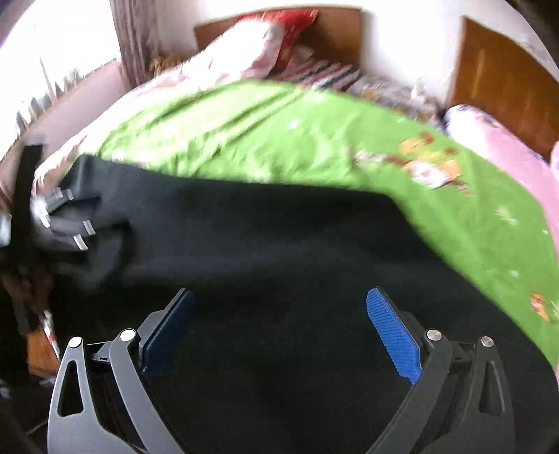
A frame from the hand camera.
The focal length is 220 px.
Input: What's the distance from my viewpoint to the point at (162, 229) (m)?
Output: About 0.17 meters.
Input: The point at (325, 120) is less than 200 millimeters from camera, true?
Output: No.
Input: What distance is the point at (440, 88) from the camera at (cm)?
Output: About 84 centimeters.
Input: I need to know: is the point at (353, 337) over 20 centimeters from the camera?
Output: No.
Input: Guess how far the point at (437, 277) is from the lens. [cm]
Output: About 13 centimeters.
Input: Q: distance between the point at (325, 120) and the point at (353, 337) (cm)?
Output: About 29 centimeters.
